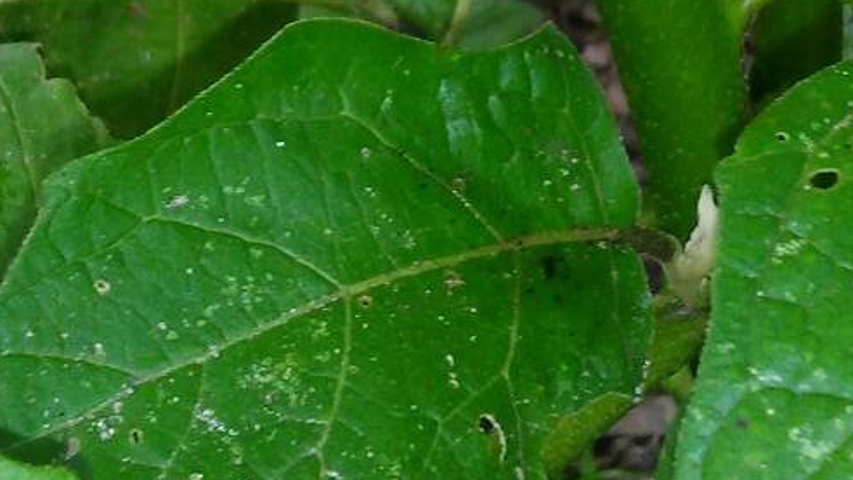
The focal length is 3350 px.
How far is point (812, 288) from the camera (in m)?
0.486
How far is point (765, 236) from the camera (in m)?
0.492
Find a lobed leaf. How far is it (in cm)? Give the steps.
Pixel: (323, 300)
Edge pixels: (0, 435), (628, 170)
Apparent size = √((628 - 0)² + (435 - 170)²) = 682 px
True size ≈ 10.6 cm
Distance = focal length · true size / apparent size = 3350 · 10.6 / 682 = 52.1 cm
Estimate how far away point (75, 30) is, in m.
0.640
